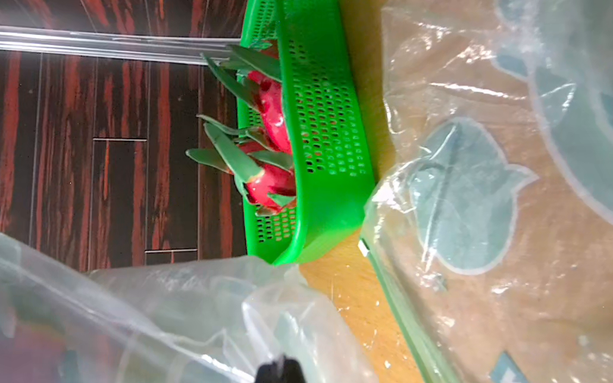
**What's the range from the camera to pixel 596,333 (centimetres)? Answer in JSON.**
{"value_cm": 22}

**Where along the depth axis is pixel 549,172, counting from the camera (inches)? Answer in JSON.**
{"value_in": 9}

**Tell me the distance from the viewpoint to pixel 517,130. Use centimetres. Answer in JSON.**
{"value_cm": 25}

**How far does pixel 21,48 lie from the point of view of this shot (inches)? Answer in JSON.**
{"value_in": 31}

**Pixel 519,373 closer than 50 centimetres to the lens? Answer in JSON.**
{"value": true}

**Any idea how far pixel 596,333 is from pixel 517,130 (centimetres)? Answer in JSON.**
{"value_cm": 11}

